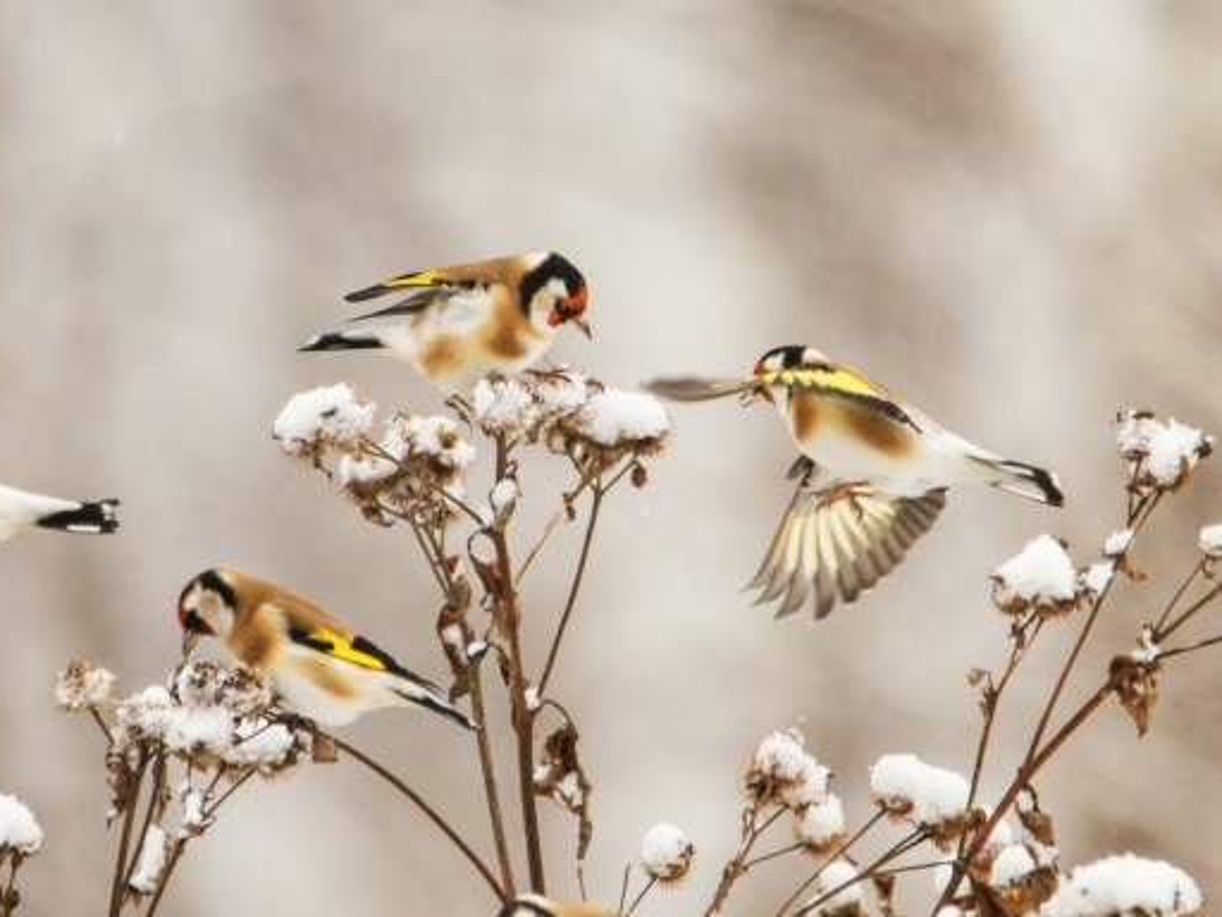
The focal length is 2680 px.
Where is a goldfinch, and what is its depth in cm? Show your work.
Pixel: (855, 476)
Edges: (650, 385), (1056, 505)
Size in the image = sqrt((1056 - 650)^2 + (505 - 385)^2) = 423 px
Physical size: about 17.1 cm
Depth = focal length * physical size / size in the image = 2680 * 17.1 / 423 = 108.3 cm
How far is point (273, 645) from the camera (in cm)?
108.6
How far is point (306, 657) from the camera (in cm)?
108.3
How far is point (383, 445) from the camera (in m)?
1.025
